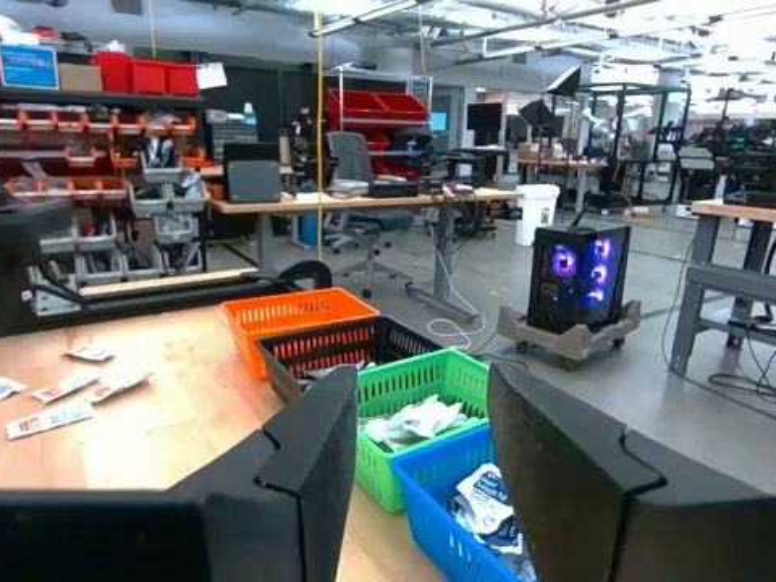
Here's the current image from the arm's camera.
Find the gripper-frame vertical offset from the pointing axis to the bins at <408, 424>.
6.9 inches down
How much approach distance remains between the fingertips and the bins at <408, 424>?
9.5 inches
